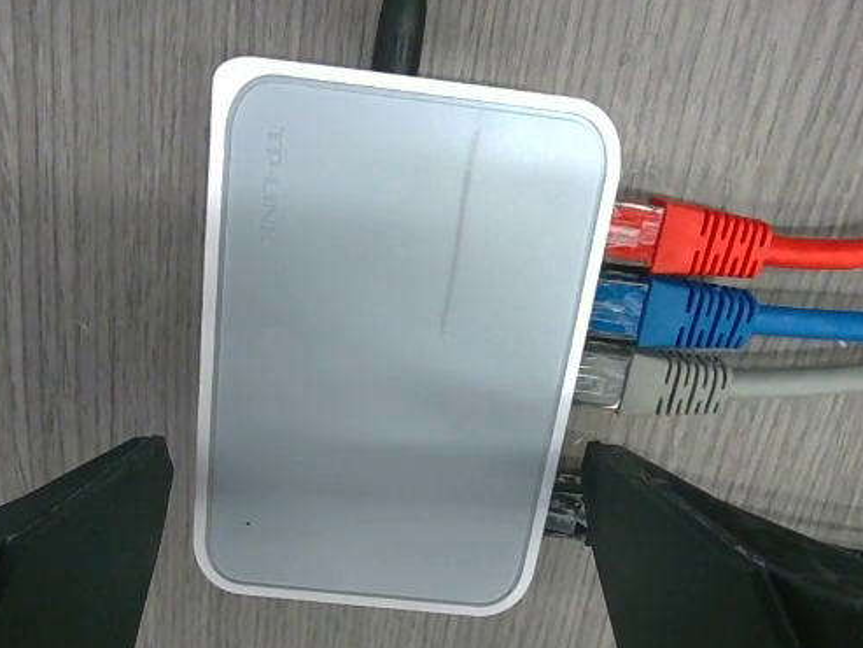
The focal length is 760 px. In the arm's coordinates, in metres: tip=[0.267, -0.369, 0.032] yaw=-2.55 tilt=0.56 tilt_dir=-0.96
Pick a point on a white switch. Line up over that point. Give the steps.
White switch: pixel (398, 333)
Going straight down, the gripper lands at: (370, 453)
Error right in the picture ~ 0.005 m
Error up in the picture ~ 0.025 m
Picture right, in the arm's axes = (cos(yaw), sin(yaw)) = (cos(-2.55), sin(-2.55)) = (-0.830, -0.558)
Picture up, in the arm's axes = (-sin(yaw), cos(yaw)) = (0.558, -0.830)
Move = error right * picture right + error up * picture up = 0.005 * (-0.830, -0.558) + 0.025 * (0.558, -0.830) = (0.010, -0.024) m
Target = tip + move = (0.267, -0.369) + (0.010, -0.024) = (0.277, -0.393) m
Length of the move = sqrt(0.010**2 + (-0.024)**2) = 0.026 m
Lined up before the move (within 0.02 m)? 0.026 >= 0.02, so no
